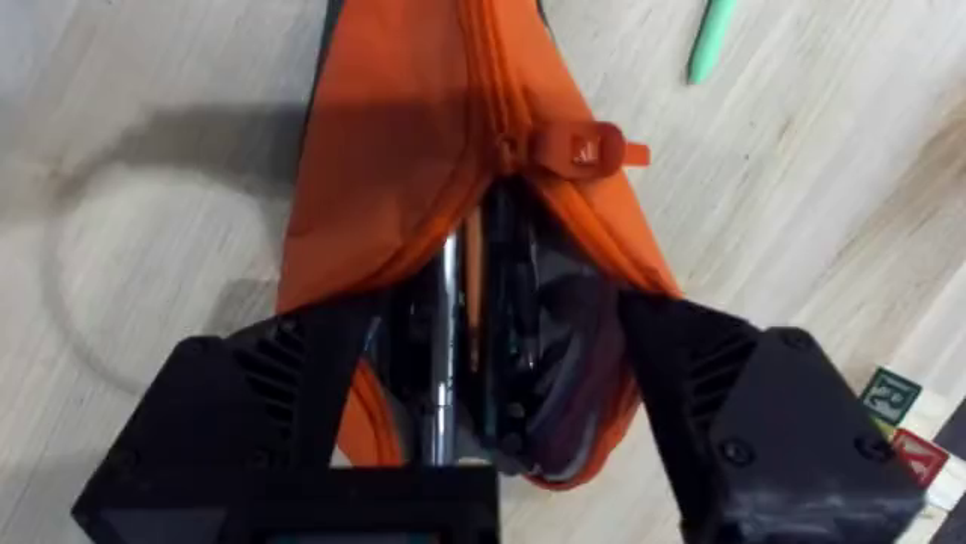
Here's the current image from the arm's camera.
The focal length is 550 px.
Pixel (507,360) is 93 mm above the table.
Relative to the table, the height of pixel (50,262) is 0 mm.
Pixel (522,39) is 101 mm above the table.
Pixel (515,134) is 109 mm above the table.
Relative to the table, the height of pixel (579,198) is 117 mm.
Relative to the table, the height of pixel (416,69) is 83 mm.
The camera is 243 mm above the table.
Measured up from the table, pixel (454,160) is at 100 mm.
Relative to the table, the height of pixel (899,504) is 191 mm.
